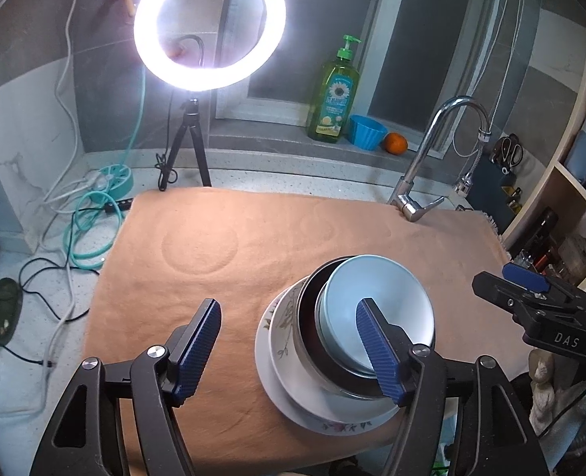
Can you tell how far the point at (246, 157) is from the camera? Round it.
Approx. 55 centimetres
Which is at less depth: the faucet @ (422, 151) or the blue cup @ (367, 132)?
The faucet
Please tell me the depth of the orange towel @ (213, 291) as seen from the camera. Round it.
Approx. 30 centimetres
